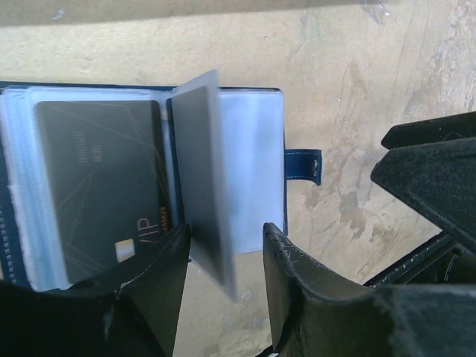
Operator: Which side of the black card at pixel 103,146, right or left, should a spoon go if it must sit between the black card at pixel 103,146 and the grey card at pixel 195,100 in the picture?
Robot: Right
Operator: Camera's view: is rightward or leftward the way to push the grey card at pixel 195,100 so it ends up touching the black card at pixel 103,146?
Robot: Leftward
